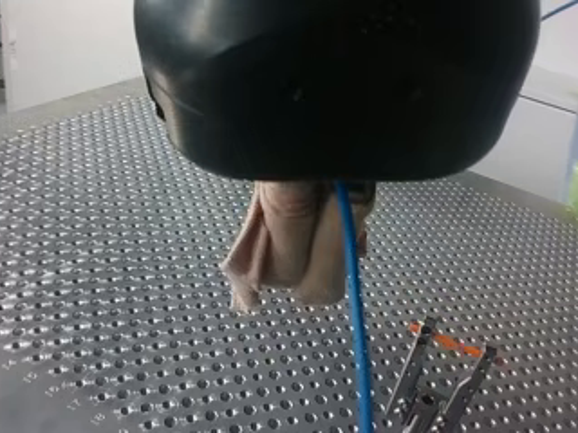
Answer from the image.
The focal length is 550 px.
From the camera's point of view, is the point at (474, 211) more than 32 cm away? (yes/no)
Yes
If I'm looking through this camera, how far away is the point at (456, 408) in cm?
Approximately 25.9 cm
Give me the depth of the point at (560, 80). Give it in cm.
Approximately 122.6 cm
